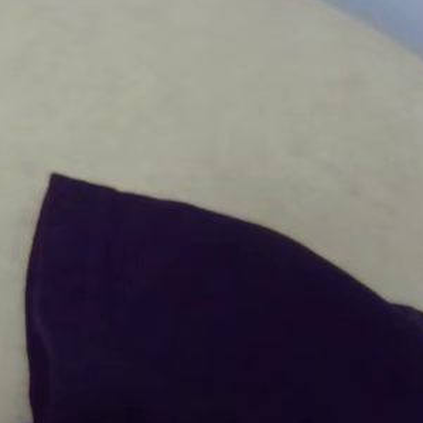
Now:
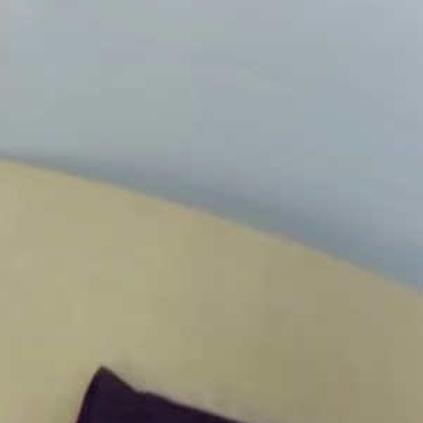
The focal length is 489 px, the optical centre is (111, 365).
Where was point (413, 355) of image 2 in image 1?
out of view
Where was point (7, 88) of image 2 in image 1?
out of view
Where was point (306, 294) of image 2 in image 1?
[389, 75]
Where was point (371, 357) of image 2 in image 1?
out of view
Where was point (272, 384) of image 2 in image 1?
[355, 148]
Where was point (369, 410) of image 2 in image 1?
out of view
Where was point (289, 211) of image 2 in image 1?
out of view
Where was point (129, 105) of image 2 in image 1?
out of view
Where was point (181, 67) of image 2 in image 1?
out of view
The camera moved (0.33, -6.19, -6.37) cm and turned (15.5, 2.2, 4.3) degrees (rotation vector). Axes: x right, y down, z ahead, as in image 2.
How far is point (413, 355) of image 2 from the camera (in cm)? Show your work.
In image 1: out of view, so can't triangulate
Depth ≈ 29.8 cm
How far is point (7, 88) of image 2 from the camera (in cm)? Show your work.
In image 1: out of view, so can't triangulate
Depth ≈ 27.6 cm
